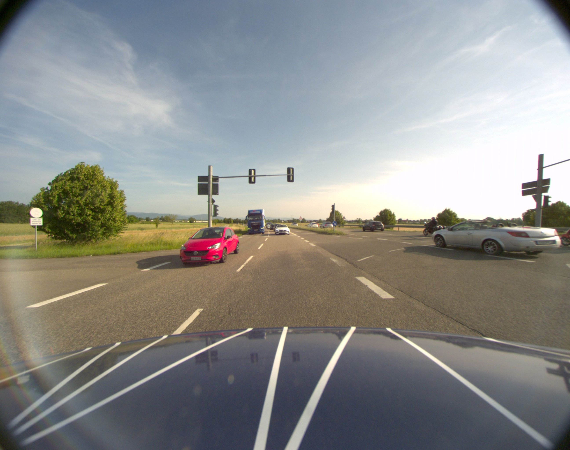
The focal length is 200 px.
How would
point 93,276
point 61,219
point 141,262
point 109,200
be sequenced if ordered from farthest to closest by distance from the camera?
point 109,200
point 61,219
point 141,262
point 93,276

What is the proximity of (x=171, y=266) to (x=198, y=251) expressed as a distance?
213 cm

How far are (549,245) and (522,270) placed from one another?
1.22 meters

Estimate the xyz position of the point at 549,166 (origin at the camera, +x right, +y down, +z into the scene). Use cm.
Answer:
(2296, -529, 1742)

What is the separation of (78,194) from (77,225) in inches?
89.3

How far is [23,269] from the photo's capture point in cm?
873

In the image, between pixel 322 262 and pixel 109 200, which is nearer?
pixel 322 262

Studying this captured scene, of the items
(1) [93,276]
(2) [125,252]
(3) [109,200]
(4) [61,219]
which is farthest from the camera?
(3) [109,200]

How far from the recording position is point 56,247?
14.2 meters

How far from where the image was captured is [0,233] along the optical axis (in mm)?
33426

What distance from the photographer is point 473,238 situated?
8.47 m

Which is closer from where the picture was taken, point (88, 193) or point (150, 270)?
point (150, 270)

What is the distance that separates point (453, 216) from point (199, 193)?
45.6 meters

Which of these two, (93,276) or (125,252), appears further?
(125,252)

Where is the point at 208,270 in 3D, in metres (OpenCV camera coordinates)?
(-2.98, 1.64, 7.65)

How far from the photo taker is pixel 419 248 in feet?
36.6

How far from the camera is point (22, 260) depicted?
10.7m

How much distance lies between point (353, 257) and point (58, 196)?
21575 millimetres

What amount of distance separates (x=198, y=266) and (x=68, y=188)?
15.2 meters

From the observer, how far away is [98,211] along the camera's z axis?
15.8 meters

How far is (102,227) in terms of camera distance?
1733cm

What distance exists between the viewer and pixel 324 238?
18.8 metres

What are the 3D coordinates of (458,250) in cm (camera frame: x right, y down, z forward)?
(827, 109, 958)
